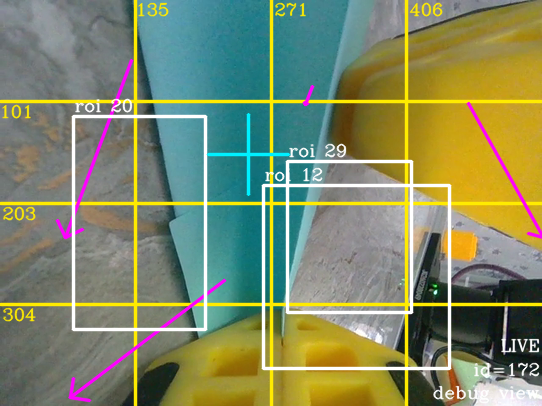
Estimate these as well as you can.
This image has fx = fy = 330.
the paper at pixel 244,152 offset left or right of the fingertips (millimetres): 8 to the left
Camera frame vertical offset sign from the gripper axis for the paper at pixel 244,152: up
